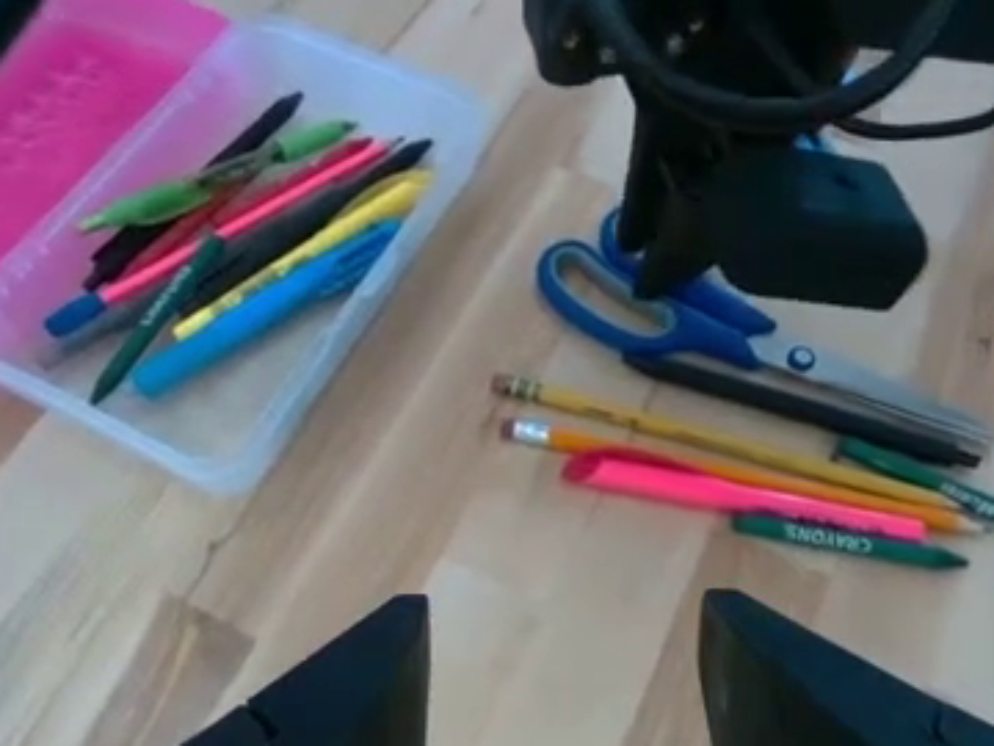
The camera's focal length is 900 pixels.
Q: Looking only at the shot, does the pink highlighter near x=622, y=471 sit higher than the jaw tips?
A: yes
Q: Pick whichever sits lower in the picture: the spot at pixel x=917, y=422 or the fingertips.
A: the fingertips
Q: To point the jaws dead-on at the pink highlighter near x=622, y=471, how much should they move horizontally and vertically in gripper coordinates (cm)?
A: 4.0 centimeters right and 5.8 centimeters down
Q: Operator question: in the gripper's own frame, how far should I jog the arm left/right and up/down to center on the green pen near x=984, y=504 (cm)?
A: 18.0 centimeters right and 7.0 centimeters down
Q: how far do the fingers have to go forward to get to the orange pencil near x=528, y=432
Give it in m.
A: around 0.248 meters
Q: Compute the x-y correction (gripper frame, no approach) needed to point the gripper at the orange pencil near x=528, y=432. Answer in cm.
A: 0.4 centimeters right and 4.9 centimeters down
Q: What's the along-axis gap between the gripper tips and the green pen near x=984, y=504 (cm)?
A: around 22.5 centimeters
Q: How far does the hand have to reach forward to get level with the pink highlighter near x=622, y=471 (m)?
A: around 0.230 meters
